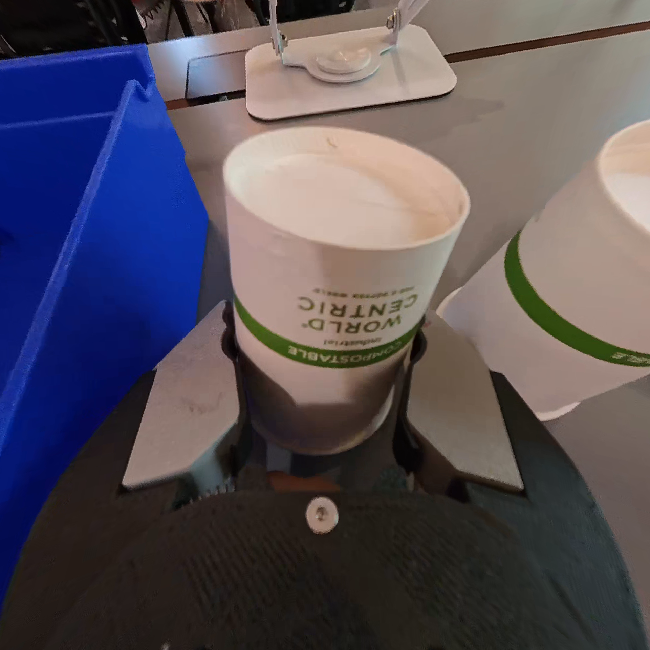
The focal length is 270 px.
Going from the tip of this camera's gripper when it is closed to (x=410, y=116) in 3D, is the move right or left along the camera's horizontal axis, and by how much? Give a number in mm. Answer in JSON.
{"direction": "right", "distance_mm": 86}

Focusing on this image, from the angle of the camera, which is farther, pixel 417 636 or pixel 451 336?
pixel 451 336

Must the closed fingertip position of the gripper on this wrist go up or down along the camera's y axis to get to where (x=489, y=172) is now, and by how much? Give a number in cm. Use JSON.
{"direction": "up", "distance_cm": 11.6}

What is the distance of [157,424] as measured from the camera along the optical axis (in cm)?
7.0

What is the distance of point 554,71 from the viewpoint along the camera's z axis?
0.29m

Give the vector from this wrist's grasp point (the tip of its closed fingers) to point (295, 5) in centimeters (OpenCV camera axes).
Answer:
(-13.4, -143.6, 108.6)

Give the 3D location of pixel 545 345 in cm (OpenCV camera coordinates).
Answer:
(8.3, 0.8, 10.2)

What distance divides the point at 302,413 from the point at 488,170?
260 millimetres

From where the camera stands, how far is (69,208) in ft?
0.70

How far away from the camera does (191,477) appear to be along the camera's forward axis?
0.06 metres

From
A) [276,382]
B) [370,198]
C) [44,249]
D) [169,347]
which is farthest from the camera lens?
[44,249]

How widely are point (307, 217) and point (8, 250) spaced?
1.016ft

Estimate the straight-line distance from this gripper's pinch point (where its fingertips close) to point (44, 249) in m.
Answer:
0.24

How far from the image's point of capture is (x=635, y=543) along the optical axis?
0.12 meters

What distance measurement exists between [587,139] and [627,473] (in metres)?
0.28

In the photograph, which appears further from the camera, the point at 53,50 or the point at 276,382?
the point at 53,50

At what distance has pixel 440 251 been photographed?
0.205ft

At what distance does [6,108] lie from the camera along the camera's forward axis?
0.519 ft

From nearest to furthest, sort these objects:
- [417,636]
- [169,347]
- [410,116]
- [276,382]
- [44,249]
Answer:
[417,636]
[276,382]
[169,347]
[44,249]
[410,116]

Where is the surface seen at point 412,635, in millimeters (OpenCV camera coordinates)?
(12, 43, 38)

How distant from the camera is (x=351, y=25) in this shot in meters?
0.37

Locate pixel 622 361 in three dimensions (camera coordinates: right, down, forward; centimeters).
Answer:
(9.9, 1.2, 9.1)

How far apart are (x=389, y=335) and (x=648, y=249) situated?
0.07 meters

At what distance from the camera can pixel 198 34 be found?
1969 millimetres

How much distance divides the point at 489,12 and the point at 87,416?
0.59 metres

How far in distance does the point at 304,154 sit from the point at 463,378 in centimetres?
8.3

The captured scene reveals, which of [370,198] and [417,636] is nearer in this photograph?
[417,636]
